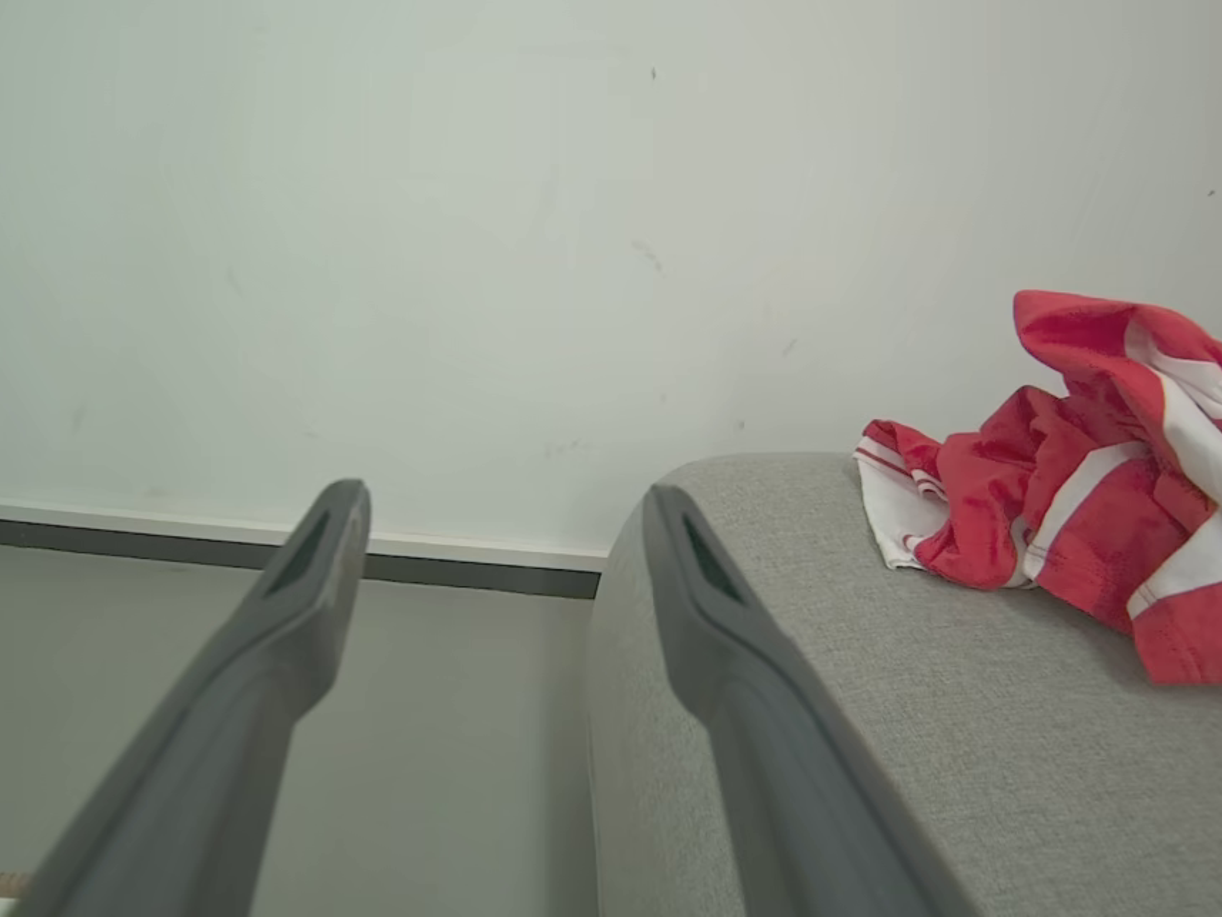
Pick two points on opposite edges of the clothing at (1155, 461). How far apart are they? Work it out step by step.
True span ≈ 13.1 cm
Opposite edges: (1090, 614), (1210, 337)
Span in pixels = sqrt((1210 - 1090)^2 + (614 - 337)^2) = 302 px
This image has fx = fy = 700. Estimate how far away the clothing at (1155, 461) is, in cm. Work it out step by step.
Distance from the camera = focal length * true span / span in pixels = 700 * 13.1 / 302 = 30.4 cm
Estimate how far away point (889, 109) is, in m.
0.623
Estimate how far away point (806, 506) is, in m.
0.441
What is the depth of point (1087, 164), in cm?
63.1
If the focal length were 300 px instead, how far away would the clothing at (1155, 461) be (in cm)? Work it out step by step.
Distance from the camera = focal length * true span / span in pixels = 300 * 13.1 / 302 = 13.0 cm
